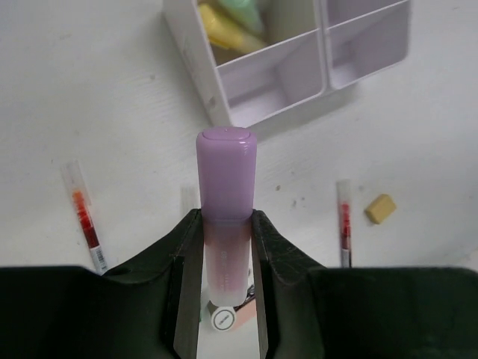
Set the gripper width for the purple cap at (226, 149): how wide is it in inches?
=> It measures about 0.9 inches.
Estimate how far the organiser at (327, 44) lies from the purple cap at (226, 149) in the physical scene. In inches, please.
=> Straight line: 7.0 inches.
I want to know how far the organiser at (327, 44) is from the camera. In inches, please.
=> Estimated at 9.4 inches.
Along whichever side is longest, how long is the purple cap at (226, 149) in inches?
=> It comes to about 1.6 inches.
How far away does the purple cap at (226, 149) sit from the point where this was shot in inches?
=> That's 4.4 inches.
